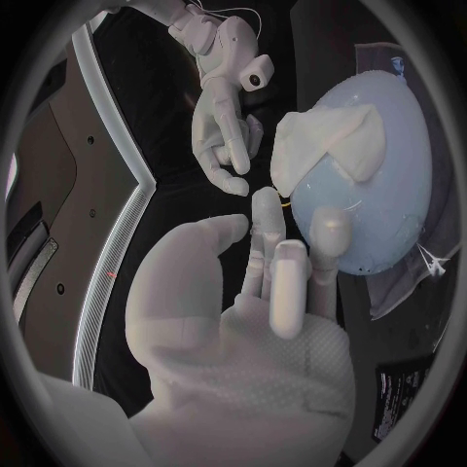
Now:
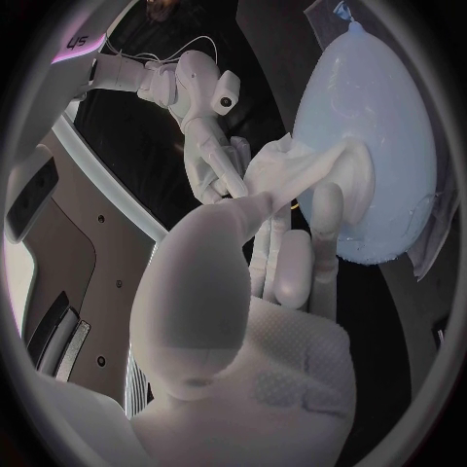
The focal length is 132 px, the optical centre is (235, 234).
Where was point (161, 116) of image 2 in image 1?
[181, 61]
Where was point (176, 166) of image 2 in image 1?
[180, 117]
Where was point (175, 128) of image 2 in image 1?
[191, 80]
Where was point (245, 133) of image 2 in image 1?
[257, 117]
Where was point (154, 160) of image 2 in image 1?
[160, 101]
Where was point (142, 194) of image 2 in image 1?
[138, 130]
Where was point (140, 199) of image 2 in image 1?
[134, 135]
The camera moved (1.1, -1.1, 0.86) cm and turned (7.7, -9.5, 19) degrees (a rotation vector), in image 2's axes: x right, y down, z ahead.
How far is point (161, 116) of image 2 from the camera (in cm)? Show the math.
In image 1: (181, 61)
Lens distortion: too large to triangulate
Depth ≈ 78.0 cm
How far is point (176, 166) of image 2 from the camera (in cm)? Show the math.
In image 1: (180, 117)
Lens distortion: too large to triangulate
Depth ≈ 106.4 cm
